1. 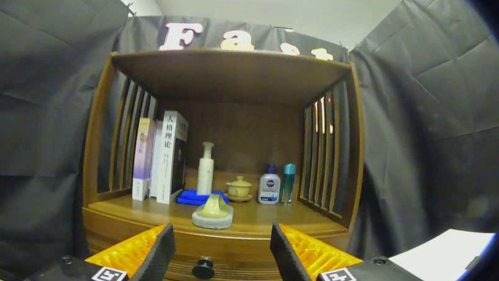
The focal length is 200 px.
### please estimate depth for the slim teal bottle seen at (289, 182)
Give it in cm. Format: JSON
{"answer_cm": 58.9}

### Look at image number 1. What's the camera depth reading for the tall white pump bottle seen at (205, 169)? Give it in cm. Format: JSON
{"answer_cm": 55.8}

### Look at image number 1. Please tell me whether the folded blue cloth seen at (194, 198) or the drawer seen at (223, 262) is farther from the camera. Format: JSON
{"answer": "folded blue cloth"}

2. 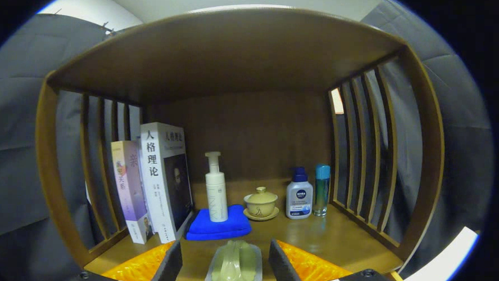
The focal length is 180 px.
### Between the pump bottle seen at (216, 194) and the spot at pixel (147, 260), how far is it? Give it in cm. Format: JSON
{"answer_cm": 29.2}

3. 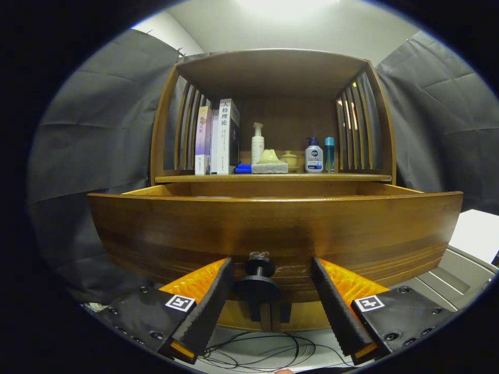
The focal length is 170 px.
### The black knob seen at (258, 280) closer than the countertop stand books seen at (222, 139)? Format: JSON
{"answer": true}

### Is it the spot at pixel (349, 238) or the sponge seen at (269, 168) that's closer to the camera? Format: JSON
{"answer": "spot at pixel (349, 238)"}

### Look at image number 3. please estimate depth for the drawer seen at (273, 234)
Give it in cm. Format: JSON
{"answer_cm": 13.6}

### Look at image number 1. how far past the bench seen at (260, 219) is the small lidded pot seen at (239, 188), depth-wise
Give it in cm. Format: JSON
{"answer_cm": 15.1}

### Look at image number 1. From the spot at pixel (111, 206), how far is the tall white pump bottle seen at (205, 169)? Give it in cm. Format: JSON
{"answer_cm": 28.5}

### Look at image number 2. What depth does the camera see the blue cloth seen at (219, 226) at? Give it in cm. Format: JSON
{"answer_cm": 32.1}

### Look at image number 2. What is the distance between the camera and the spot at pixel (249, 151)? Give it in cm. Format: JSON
{"answer_cm": 48.4}

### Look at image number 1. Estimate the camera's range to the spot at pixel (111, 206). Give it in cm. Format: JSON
{"answer_cm": 33.8}

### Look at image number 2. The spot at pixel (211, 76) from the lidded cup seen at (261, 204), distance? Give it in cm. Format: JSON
{"answer_cm": 32.5}

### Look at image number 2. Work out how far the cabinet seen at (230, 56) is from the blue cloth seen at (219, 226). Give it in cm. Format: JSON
{"answer_cm": 35.7}

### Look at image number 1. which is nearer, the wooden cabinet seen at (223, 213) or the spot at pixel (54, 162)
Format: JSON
{"answer": "wooden cabinet seen at (223, 213)"}

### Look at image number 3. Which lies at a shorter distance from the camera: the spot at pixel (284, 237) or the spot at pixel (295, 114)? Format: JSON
{"answer": "spot at pixel (284, 237)"}

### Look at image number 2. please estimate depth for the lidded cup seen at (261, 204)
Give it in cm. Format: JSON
{"answer_cm": 37.6}

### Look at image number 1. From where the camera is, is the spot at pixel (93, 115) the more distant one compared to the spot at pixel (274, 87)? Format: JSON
{"answer": false}

